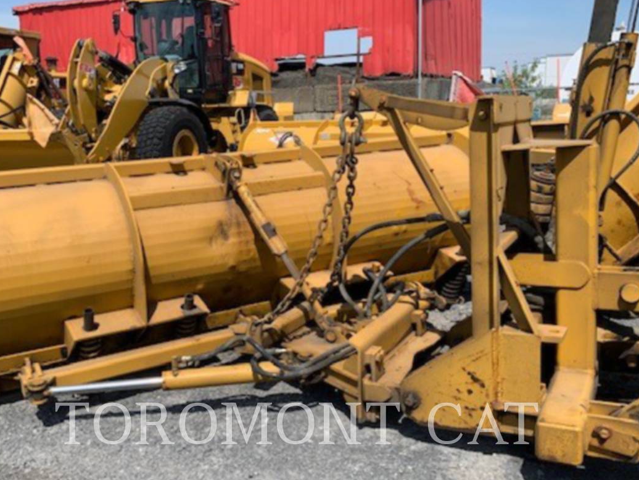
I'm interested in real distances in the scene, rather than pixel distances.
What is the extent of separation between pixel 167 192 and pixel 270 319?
0.96 m

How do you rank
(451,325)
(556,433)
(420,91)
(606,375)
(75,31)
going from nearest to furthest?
1. (556,433)
2. (606,375)
3. (451,325)
4. (420,91)
5. (75,31)

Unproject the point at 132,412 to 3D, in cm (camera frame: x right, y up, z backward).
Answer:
(-96, -89, -361)

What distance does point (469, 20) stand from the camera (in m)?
21.1

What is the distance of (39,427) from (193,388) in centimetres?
78

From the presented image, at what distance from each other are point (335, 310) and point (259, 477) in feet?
4.25

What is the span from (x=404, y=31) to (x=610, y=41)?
52.2ft

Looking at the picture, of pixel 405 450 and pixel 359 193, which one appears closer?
pixel 405 450

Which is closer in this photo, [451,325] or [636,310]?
[636,310]

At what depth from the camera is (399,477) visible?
3022 mm

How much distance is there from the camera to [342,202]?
15.1 feet

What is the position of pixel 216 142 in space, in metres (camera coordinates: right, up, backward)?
(-1.46, 1.38, -10.10)

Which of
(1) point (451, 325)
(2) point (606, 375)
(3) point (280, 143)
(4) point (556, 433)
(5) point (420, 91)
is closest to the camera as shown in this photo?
(4) point (556, 433)

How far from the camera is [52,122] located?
7.37 m

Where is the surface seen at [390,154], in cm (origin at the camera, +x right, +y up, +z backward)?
(50, 61, -516)

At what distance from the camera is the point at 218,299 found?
4.23 metres

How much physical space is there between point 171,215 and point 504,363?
206cm

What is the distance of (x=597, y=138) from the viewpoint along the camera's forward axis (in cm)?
362

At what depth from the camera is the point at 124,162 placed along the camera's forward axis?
13.6ft

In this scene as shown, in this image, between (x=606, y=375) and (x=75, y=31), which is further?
(x=75, y=31)

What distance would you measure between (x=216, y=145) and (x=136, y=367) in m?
6.77

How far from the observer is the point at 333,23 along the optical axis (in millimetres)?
19869

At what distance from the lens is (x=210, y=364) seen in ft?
13.0
